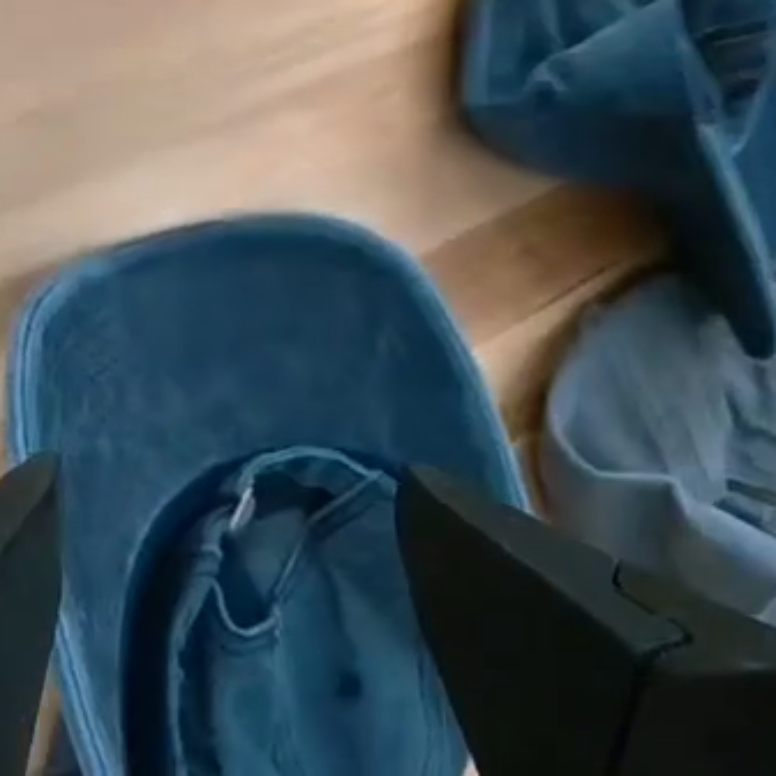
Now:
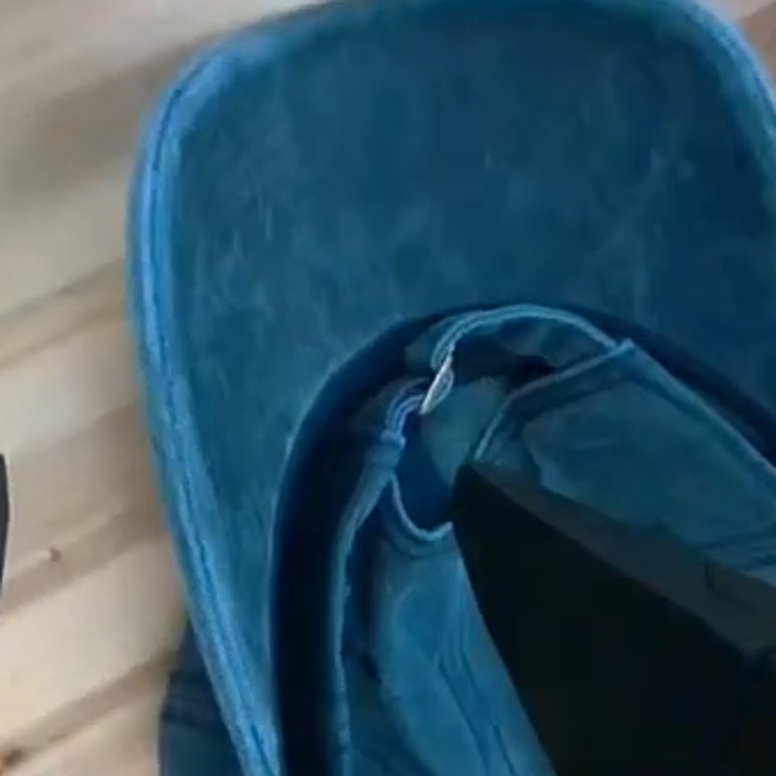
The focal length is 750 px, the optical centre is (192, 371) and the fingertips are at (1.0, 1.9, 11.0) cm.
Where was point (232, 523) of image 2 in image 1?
[89, 627]
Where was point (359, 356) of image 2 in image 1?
[184, 491]
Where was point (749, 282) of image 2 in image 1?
[452, 424]
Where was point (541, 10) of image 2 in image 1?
[292, 243]
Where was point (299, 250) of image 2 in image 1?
[134, 409]
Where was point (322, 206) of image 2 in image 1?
[151, 378]
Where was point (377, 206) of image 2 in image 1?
[192, 377]
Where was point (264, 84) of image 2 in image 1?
[102, 293]
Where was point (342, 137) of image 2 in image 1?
[157, 331]
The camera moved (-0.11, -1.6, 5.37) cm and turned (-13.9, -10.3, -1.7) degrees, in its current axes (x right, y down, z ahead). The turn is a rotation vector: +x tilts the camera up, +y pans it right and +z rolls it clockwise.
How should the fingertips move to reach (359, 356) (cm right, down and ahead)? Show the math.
In image 1: (184, 491)
Lens distortion: small
Without the rotation = (184, 491) rotated by (13.9, 10.3, 1.7) degrees = (319, 310)
Parallax in y = 310 − 356 = -46 px
Pixels from centre = 310 − 371 = -61 px
Depth = (focal length × move down − pixels from centre × move ahead) / parallax = (750 × (-1.6) − (-61) × 5.37) / (-46) = (-1200 − (-327.57)) / (-46) = -872.43 / (-46) = 19.0 cm
Right of the camera = (x − centre x) × depth / focal length = (359 − 192) × 19.0 / 750 = 4.2 cm
Down from the camera = (y − centre y) × depth / focal length = (356 − 371) × 19.0 / 750 = -0.4 cm
Offset = (right, down, depth) − fingertips = (4.2, -0.4, 19.0) − (1.0, 1.9, 11.0) = (3.2, -2.3, 8.0) cm
If I closed now, would that point be between the fingertips? no
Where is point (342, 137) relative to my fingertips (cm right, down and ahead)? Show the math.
In image 1: (157, 331)
Lens distortion: small
Without the rotation = (157, 331) rotated by (13.9, 10.3, 1.7) degrees = (299, 142)
Parallax in x = 299 − 342 = -43 px
Pixels from centre = 299 − 192 = 107 px
Depth = (focal length × move right − pixels from centre × move ahead) / parallax = (750 × (-0.11) − 107 × 5.37) / (-43) = (-82.5 − 574.59) / (-43) = -657.09 / (-43) = 15.3 cm
Right of the camera = (x − centre x) × depth / focal length = (342 − 192) × 15.3 / 750 = 3.1 cm
Down from the camera = (y − centre y) × depth / focal length = (137 − 371) × 15.3 / 750 = -4.8 cm
Offset = (right, down, depth) − fingertips = (3.1, -4.8, 15.3) − (1.0, 1.9, 11.0) = (2.1, -6.7, 4.3) cm
If I closed now, would that point be between the fingertips? no
